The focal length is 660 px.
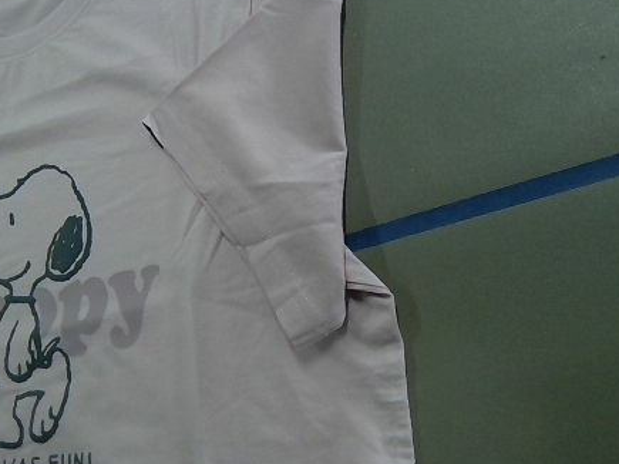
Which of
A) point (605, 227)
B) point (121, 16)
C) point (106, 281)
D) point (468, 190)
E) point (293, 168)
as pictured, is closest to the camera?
point (605, 227)

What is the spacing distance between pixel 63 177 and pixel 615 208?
0.328m

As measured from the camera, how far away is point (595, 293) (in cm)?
28.8

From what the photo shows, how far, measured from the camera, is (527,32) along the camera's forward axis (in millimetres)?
319

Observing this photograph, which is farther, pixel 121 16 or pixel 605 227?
pixel 121 16

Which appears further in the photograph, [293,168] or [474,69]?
[293,168]

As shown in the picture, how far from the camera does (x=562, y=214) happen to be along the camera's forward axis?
11.76 inches

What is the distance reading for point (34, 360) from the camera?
1.358ft

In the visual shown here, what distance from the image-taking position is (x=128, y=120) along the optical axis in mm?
415

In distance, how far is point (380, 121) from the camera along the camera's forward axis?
1.131ft

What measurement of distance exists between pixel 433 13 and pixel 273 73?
9.4 cm

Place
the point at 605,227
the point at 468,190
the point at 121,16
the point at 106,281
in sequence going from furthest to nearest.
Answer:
the point at 121,16
the point at 106,281
the point at 468,190
the point at 605,227

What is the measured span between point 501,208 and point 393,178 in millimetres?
57

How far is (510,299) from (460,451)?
2.88 inches

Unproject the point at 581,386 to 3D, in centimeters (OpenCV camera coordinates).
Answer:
(11.9, 6.8, 28.5)

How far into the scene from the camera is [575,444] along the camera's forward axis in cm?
28.2

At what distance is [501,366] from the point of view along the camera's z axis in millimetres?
300

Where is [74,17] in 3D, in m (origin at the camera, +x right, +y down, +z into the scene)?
(-0.159, -0.145, 0.449)

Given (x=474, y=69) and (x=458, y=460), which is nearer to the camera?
(x=458, y=460)

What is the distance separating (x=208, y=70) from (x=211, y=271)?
0.118 m

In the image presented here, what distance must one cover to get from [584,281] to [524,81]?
0.101 m

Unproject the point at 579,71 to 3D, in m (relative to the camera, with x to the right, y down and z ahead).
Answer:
(0.129, -0.076, 0.305)

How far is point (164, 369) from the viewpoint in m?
0.375
